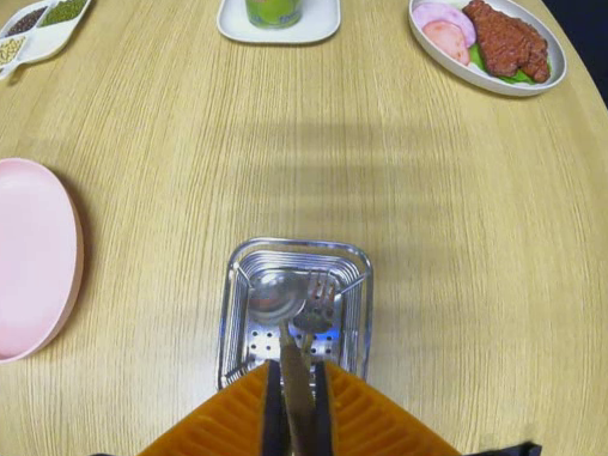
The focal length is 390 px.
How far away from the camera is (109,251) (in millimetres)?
302

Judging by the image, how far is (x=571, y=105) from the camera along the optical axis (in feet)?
1.203

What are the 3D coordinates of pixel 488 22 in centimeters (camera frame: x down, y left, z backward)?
(-27.5, -22.1, -36.5)

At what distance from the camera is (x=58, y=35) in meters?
0.374

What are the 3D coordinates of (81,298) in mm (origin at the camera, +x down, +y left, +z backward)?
(70, 185, -287)

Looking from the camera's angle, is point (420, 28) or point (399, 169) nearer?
point (399, 169)

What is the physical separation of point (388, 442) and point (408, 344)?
0.200 metres

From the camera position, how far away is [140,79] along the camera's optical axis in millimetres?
365

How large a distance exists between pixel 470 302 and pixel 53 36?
58.6 centimetres

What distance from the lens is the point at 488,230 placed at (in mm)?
312

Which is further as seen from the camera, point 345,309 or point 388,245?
point 388,245

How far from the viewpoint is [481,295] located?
0.292 metres

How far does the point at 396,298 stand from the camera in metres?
0.291

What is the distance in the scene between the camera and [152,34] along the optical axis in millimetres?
390

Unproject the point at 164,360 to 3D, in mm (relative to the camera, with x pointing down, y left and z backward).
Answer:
(120, 107, -275)

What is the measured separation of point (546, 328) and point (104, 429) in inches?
15.05

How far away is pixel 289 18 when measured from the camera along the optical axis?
0.364 metres

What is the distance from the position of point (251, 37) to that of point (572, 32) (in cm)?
67.8

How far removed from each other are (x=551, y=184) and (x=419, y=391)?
0.253 meters

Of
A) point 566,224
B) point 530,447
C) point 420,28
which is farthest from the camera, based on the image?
point 420,28

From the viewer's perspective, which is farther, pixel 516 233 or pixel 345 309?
pixel 516 233

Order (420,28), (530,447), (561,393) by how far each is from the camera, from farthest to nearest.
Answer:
(420,28), (561,393), (530,447)

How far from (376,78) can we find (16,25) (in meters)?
0.533
